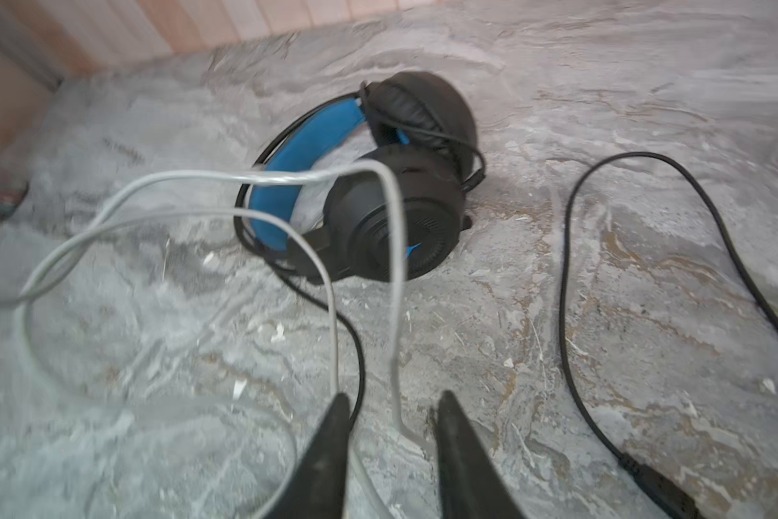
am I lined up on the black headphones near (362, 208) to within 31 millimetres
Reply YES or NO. YES
